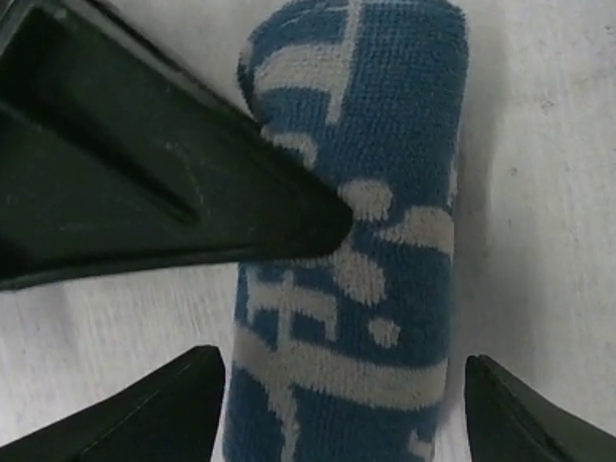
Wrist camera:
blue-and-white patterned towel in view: yes
